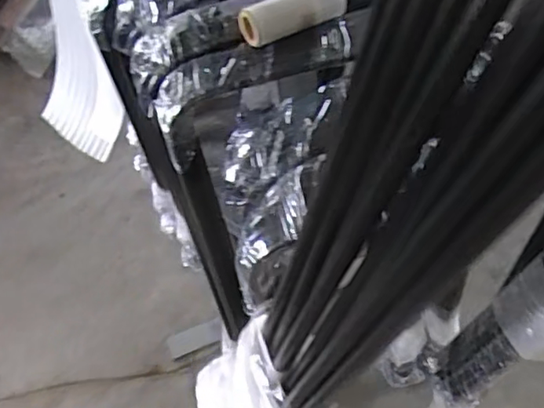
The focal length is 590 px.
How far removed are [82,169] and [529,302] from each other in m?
1.233

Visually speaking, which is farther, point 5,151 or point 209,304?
point 5,151

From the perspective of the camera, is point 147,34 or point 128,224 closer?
point 147,34

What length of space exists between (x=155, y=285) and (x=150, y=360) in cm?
17.2

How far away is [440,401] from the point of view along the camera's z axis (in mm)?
1025

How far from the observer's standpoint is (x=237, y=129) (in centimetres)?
54.0

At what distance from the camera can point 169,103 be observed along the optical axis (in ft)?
1.913

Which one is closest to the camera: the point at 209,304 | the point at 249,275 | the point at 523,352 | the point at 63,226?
the point at 249,275

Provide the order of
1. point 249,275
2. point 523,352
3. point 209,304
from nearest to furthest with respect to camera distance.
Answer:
point 249,275 < point 523,352 < point 209,304

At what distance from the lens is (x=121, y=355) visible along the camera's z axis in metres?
1.269

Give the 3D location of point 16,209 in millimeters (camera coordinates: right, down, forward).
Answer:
(-657, 12, 1528)

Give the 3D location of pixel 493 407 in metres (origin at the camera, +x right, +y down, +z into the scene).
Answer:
(0.459, 0.421, 1.215)

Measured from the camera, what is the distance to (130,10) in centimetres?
64.5

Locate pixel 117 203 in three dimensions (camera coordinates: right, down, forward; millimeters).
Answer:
(-383, -2, 1470)

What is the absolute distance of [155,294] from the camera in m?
1.336

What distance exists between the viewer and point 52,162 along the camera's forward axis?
1571 millimetres

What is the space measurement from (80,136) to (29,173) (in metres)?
0.523

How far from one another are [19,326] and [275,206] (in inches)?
41.16

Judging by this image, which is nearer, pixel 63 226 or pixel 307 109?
pixel 307 109

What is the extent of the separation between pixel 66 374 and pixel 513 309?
100.2cm

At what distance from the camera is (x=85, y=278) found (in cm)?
137.8

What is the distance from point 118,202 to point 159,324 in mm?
350

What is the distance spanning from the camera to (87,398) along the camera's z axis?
1.241 meters
